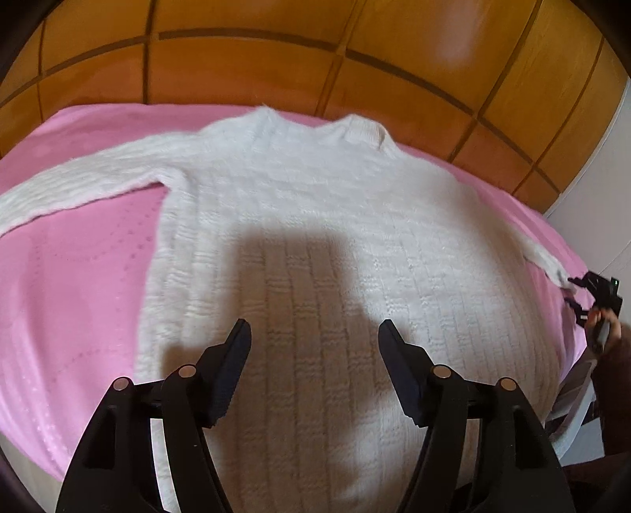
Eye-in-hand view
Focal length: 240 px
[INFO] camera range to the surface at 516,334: 8 inches.
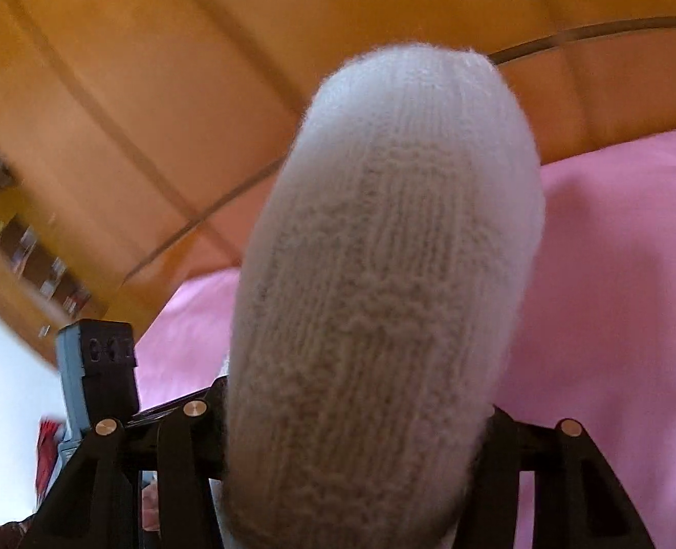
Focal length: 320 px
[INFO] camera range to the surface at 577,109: 10 inches.
